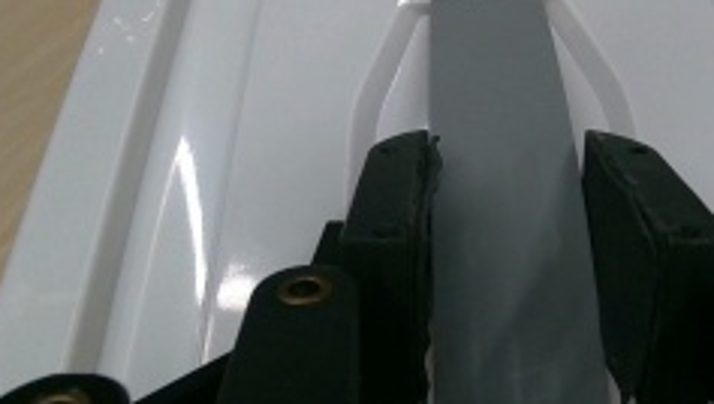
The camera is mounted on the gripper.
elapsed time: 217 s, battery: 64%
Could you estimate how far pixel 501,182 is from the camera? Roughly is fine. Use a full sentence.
In this image, the depth of pixel 501,182 is roughly 10 centimetres.
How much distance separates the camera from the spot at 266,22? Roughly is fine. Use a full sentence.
The spot at 266,22 appears at a camera distance of 14 centimetres.
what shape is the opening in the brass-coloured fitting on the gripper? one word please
round
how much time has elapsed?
217 s have elapsed.
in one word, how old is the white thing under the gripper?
unknown
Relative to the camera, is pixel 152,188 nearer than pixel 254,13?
Yep
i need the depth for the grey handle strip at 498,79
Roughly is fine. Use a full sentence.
The grey handle strip at 498,79 lies at roughly 11 centimetres from the camera.
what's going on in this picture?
a dark gripper has its two fingers on either side of a flat grey strip on a glossy white moulded surface.
